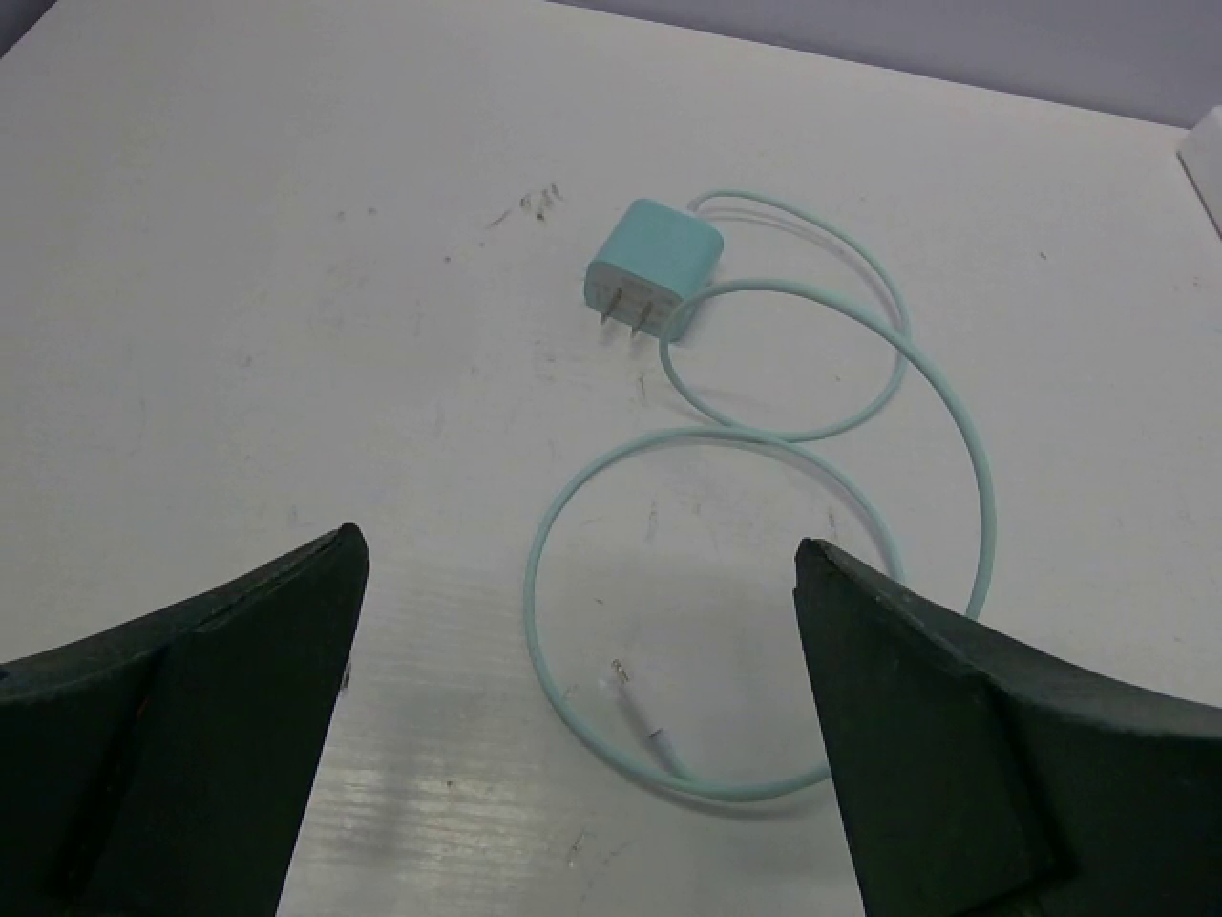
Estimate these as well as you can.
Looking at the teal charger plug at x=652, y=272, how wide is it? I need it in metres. 0.039
